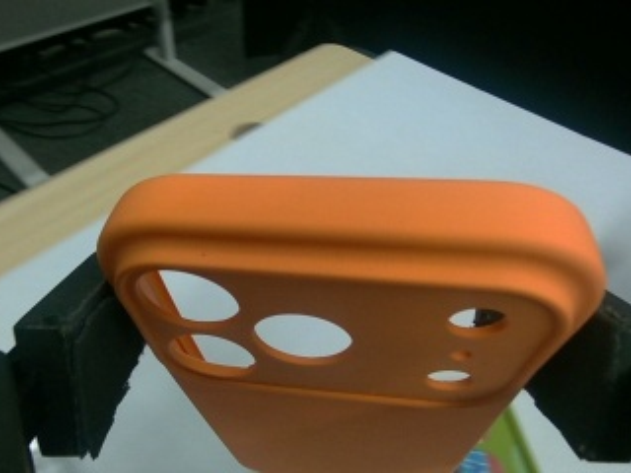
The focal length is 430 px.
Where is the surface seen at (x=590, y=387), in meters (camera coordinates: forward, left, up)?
(0.074, -0.045, -0.025)

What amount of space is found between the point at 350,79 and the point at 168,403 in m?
0.413

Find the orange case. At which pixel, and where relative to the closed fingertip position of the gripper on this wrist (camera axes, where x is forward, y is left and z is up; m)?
(353, 245), offset (-0.057, -0.005, 0.006)

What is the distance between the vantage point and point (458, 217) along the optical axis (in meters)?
0.057

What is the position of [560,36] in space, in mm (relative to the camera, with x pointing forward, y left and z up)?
(860, -468, 384)

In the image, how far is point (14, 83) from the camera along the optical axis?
1.525 m

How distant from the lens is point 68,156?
1.329 meters

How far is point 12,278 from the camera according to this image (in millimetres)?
290

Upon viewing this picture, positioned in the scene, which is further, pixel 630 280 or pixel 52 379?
pixel 630 280

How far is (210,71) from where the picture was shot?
5.741ft

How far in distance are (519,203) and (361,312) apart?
26mm

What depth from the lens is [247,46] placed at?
153.5cm

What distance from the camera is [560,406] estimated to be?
0.266 ft

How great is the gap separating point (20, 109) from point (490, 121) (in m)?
1.605

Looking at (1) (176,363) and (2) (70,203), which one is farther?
(2) (70,203)

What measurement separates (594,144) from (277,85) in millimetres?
361

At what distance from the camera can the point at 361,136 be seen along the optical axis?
44.8 centimetres

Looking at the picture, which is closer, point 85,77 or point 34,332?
point 34,332
